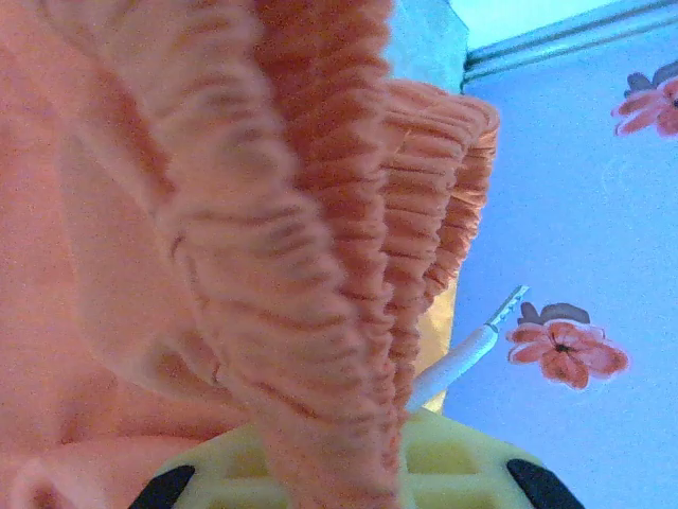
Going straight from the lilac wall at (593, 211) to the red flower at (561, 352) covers 157 millimetres.
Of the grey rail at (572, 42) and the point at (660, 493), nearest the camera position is the point at (660, 493).
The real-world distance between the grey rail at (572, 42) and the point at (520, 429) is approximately 447 millimetres.
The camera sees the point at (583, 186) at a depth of 457 millimetres.
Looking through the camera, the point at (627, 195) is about 426 millimetres away.
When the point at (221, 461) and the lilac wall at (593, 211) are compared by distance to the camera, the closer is the point at (221, 461).
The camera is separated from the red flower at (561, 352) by 437 millimetres.
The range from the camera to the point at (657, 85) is 428 millimetres.
